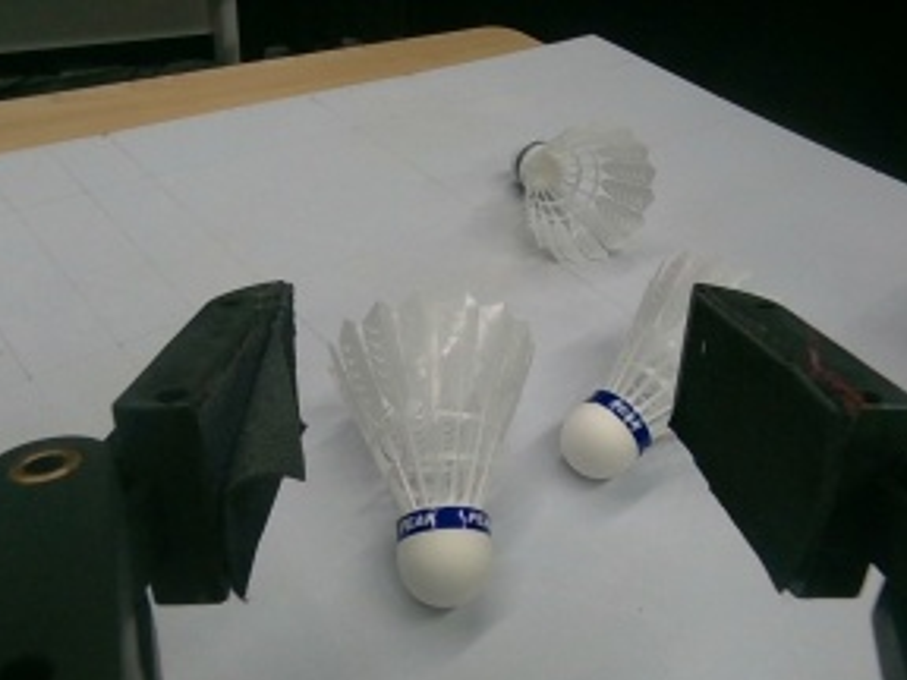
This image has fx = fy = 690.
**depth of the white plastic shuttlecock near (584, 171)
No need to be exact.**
0.32m.

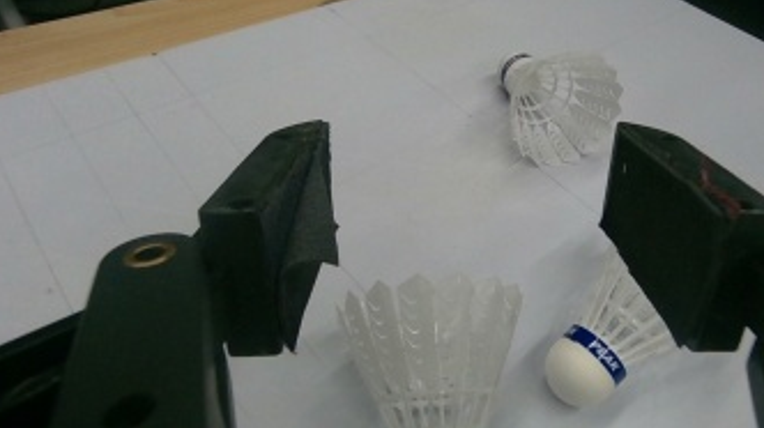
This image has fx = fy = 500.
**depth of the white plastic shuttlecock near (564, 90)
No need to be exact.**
0.28m.

